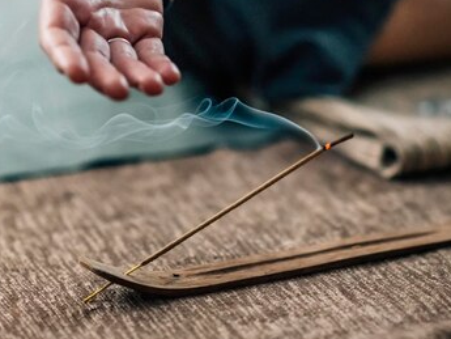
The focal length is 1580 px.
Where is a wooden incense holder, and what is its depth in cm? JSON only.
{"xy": [296, 258], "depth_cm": 89.4}
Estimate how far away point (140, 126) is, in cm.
109.5
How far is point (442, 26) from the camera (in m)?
1.285
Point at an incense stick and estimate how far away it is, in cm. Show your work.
Position in the image: (224, 212)
Edges: (83, 301), (349, 134)
Apparent size = √((349 - 83)² + (301 - 134)²) = 314 px
Actual size ≈ 16.6 cm
Depth = focal length · actual size / apparent size = 1580 · 16.6 / 314 = 83.5 cm
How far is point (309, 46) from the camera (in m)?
1.166
